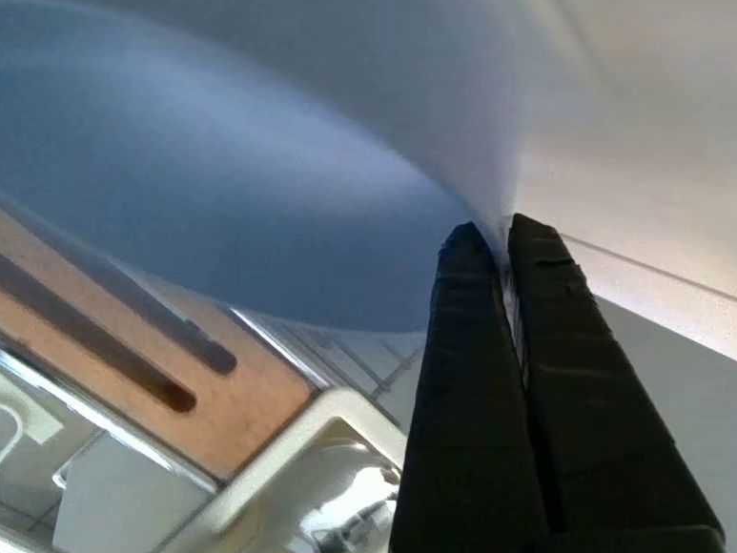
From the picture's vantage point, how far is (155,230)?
19.0 centimetres

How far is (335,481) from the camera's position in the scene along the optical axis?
0.243 metres

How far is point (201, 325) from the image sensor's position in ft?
0.723

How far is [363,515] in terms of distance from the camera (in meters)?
0.248

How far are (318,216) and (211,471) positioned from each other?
0.103 metres

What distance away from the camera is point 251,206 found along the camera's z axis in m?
0.191

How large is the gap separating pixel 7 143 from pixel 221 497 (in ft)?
0.439

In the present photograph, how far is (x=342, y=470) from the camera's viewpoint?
243 mm

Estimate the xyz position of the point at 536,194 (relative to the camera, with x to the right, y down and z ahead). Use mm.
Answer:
(119, -58, 429)

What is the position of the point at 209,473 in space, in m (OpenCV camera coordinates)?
(-0.056, 0.070, 0.230)

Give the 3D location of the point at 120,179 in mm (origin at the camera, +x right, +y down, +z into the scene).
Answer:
(-70, -28, 186)

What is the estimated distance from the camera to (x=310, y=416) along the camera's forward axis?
9.17 inches

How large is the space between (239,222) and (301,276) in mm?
24

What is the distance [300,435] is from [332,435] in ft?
0.038

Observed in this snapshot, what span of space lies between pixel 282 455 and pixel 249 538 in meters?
0.036

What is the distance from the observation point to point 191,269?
192mm

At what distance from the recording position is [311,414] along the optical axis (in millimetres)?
233
